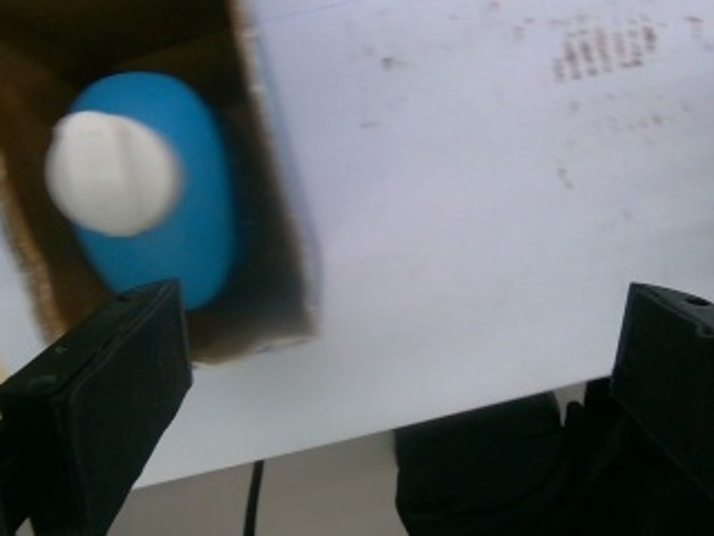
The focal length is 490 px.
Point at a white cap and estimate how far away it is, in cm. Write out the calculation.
Position in the image: (112, 166)
Endpoints: (98, 231), (128, 119)
Size in the image = sqrt((128 - 98)^2 + (231 - 119)^2) = 116 px
Real size ≈ 3.4 cm
Depth = focal length * real size / size in the image = 490 * 3.4 / 116 = 14.4 cm
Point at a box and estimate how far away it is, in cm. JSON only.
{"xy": [21, 52], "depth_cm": 19.6}
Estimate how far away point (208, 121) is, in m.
0.167
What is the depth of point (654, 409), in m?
0.084
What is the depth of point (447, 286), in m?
0.351
